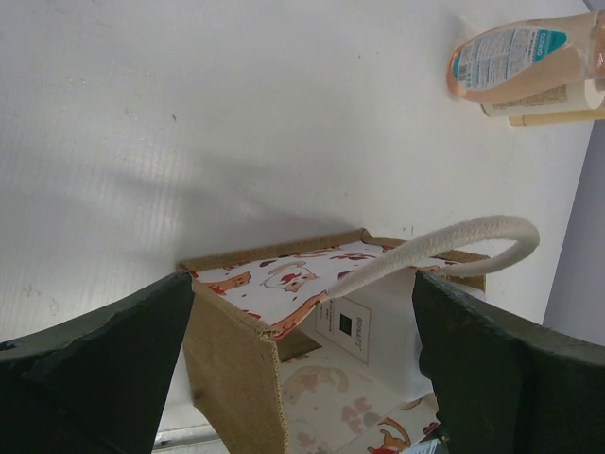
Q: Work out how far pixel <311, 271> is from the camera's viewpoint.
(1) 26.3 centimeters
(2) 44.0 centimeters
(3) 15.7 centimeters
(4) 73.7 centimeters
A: 1
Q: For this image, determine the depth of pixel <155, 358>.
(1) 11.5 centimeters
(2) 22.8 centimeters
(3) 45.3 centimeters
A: 1
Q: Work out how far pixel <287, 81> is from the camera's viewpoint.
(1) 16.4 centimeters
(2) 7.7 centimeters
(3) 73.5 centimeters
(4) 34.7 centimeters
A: 4
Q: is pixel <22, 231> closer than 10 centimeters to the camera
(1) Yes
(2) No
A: 2
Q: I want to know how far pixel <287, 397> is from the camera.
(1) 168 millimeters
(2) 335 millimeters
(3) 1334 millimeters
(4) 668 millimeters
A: 2
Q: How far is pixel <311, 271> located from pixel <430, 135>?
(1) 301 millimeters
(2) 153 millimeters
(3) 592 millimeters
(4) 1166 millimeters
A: 1
